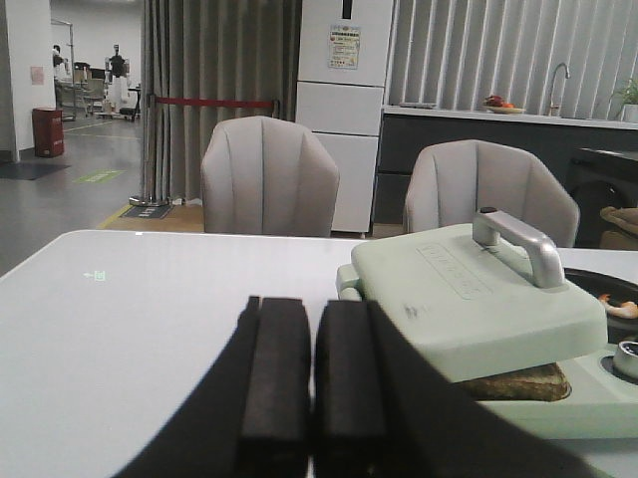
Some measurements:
The scene depth at the point at [251, 209] is 176.8cm.
From the viewpoint of this photo, the metal handle located at [518, 239] is 43.2cm away.
Between the point at [278, 251] and the point at [312, 308], the distance is 22.7cm.
In the comparison between the point at [551, 357] and the point at [312, 308], the closer to the camera is the point at [551, 357].
Seen from the camera, the point at [527, 461] lies at a depth of 6.1cm.
